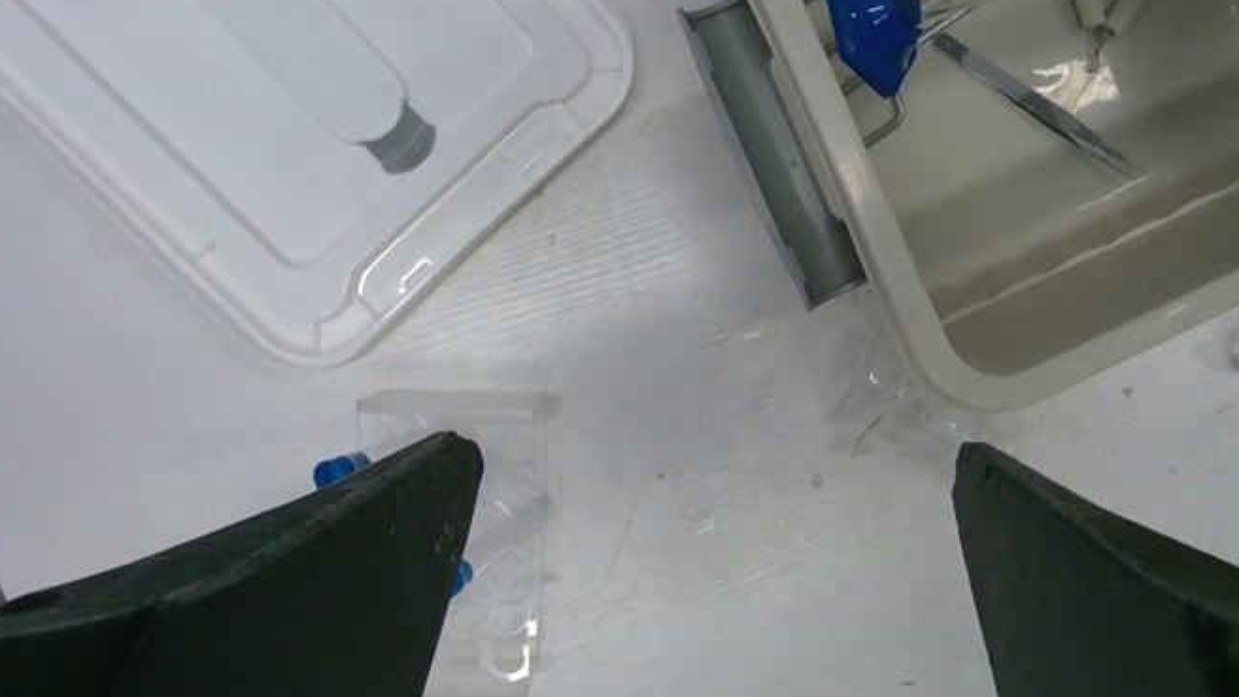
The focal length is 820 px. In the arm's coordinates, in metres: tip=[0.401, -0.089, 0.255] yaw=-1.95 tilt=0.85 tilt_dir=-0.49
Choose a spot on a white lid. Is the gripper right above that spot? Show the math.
White lid: at (235, 50)
Where the gripper would land: (671, 375)
Offset right in the image ≈ -0.193 m
Offset up in the image ≈ 0.145 m
Image right, in the arm's axes = (cos(yaw), sin(yaw)) = (cos(-1.95), sin(-1.95)) = (-0.370, -0.929)
Image up, in the arm's axes = (-sin(yaw), cos(yaw)) = (0.929, -0.370)
Move = offset right × image right + offset up × image up = -0.193 × (-0.370, -0.929) + 0.145 × (0.929, -0.370) = (0.206, 0.126) m
Target = tip + move = (0.401, -0.089) + (0.206, 0.126) = (0.607, 0.037) m
Distance to move = √(0.206² + 0.126²) = 0.241 m
Lined up (within 0.02 m)? 0.241 ≥ 0.02, so no
